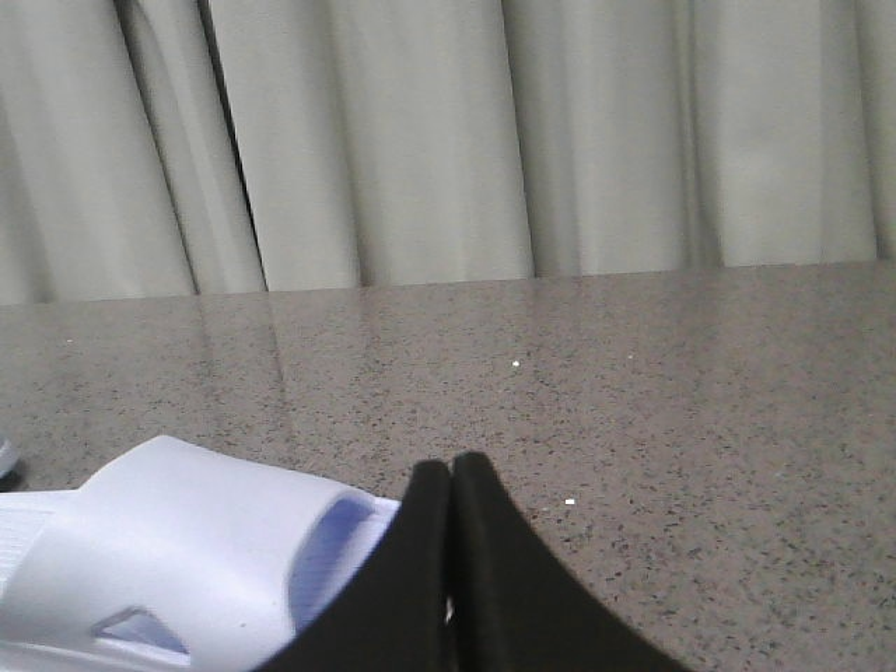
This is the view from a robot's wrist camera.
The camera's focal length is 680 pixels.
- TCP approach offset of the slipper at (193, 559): 0.072 m
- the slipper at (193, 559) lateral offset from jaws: left: 0.078 m
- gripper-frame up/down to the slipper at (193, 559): down: 0.069 m
